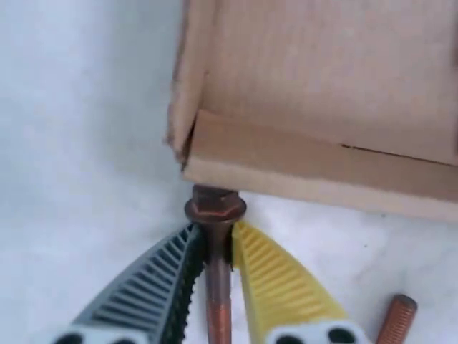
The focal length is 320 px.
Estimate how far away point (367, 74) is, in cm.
10.7
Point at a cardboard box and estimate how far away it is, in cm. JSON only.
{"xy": [323, 100], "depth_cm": 10.9}
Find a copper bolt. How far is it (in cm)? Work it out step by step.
Position in the image: (399, 317)
Edges: (386, 317), (410, 326)
Size in the image = sqrt((410 - 386)^2 + (326 - 317)^2) = 26 px
True size: about 1.1 cm
Distance from the camera = focal length * true size / size in the image = 320 * 1.1 / 26 = 13.5 cm
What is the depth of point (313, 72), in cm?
10.7
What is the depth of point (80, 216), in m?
0.12
